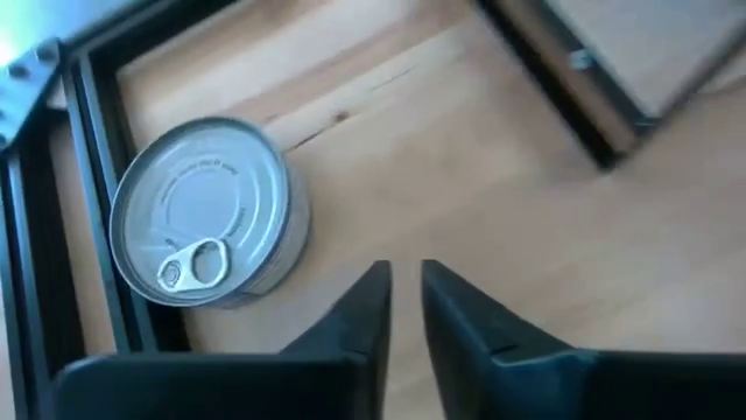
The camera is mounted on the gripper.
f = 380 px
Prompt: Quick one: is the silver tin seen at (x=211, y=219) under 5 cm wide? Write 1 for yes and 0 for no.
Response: 0

